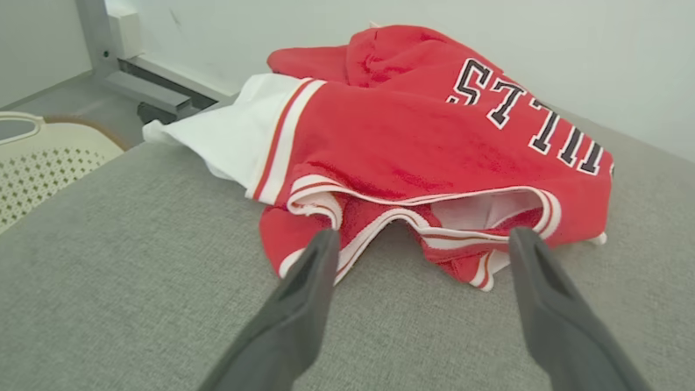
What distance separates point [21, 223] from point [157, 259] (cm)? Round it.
Close to 10 cm.
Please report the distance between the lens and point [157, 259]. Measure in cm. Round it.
About 25 cm.
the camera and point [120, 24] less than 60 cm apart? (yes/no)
no
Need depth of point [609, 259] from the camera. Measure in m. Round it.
It's 0.25 m away.
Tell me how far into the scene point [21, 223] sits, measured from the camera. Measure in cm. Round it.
It's roughly 28 cm from the lens.
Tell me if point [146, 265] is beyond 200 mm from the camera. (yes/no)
yes
